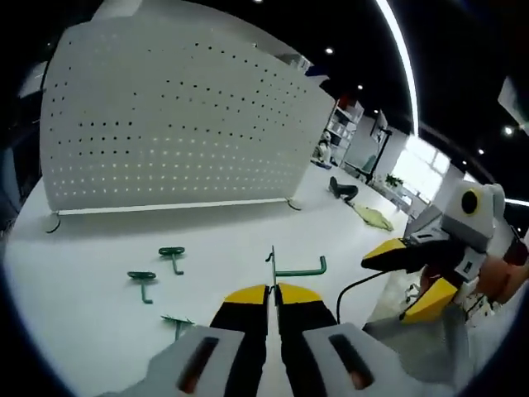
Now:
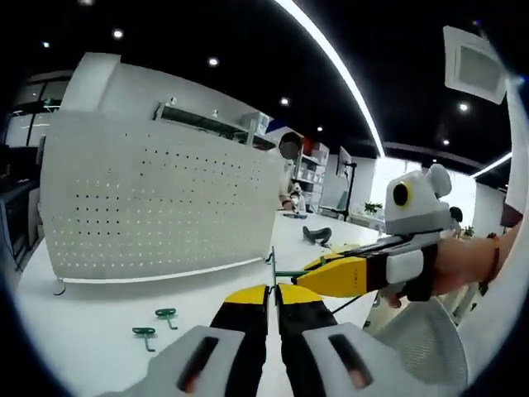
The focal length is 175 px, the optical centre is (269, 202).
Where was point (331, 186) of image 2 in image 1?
[359, 146]
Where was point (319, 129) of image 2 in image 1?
[359, 87]
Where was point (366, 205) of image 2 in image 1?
[388, 176]
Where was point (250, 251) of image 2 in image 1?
[277, 190]
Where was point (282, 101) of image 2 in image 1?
[327, 50]
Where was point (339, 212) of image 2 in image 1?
[363, 173]
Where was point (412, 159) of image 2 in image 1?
[443, 150]
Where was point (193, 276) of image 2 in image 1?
[209, 209]
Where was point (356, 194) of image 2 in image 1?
[383, 162]
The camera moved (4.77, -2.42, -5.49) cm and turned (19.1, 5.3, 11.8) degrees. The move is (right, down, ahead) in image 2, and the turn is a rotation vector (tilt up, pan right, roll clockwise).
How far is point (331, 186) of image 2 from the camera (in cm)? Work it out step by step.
Match in image 1: (359, 146)
Lens distortion: too large to triangulate
Depth by eye ≈ 498.4 cm
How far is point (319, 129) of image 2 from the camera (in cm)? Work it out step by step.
Match in image 1: (359, 87)
Lens distortion: too large to triangulate
Depth by eye ≈ 460.7 cm
